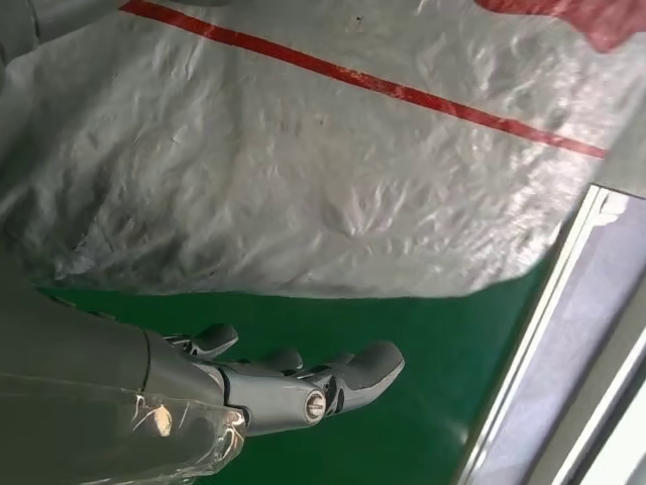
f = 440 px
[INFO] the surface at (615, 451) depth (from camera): 2.8m
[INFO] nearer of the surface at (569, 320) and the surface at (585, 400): the surface at (569, 320)
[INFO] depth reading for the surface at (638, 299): 2.5m
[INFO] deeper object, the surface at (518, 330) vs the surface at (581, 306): the surface at (581, 306)
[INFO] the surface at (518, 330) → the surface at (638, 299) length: 2.3m
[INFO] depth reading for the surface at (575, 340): 2.4m
